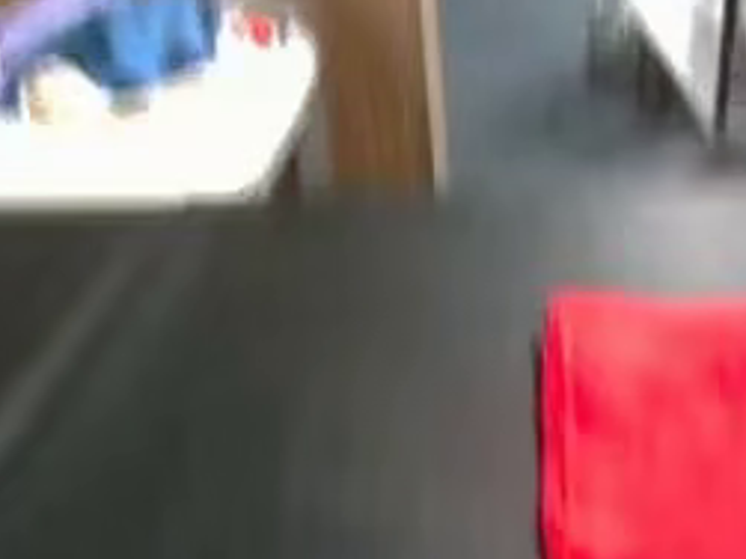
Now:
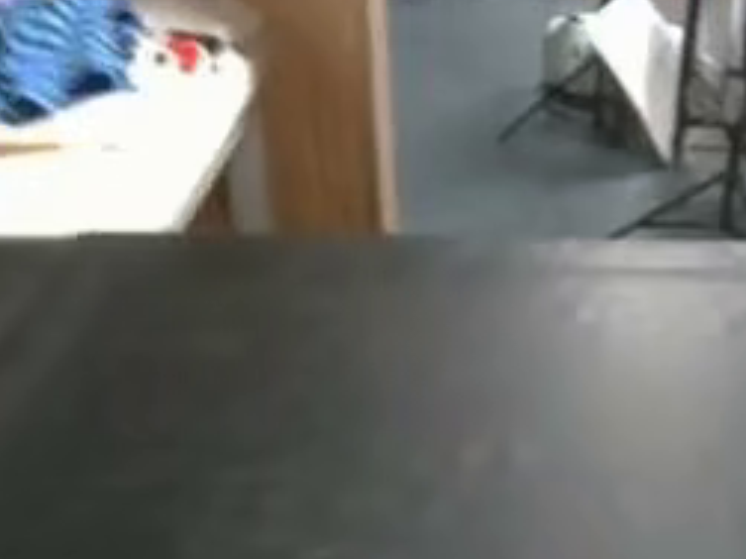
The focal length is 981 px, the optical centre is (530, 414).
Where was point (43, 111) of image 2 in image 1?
[147, 83]
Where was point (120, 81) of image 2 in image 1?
[208, 55]
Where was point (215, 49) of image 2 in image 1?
[284, 23]
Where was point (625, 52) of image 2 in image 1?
[667, 21]
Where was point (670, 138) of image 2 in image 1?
[713, 105]
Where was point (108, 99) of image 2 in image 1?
[199, 71]
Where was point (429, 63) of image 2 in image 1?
[475, 37]
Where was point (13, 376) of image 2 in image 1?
[151, 287]
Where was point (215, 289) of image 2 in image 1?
[303, 222]
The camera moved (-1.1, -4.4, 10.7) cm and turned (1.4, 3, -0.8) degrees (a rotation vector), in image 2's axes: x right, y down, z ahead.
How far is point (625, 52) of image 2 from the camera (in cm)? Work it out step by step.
Same point in image 1: (667, 21)
Lens distortion: small
Corrected for the turn = (667, 21) rotated by (-1.4, -3, 0.8) degrees = (619, 52)
Disparity in x = 619 - 625 = -6 px, too small to triangulate
Depth by eye ≈ 305.7 cm
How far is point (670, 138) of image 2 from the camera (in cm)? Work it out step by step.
Same point in image 1: (713, 105)
Lens distortion: small
Corrected for the turn = (713, 105) rotated by (-1.4, -3, 0.8) degrees = (663, 136)
Disparity in x = 663 - 670 = -7 px, too small to triangulate
Depth by eye ≈ 316.4 cm
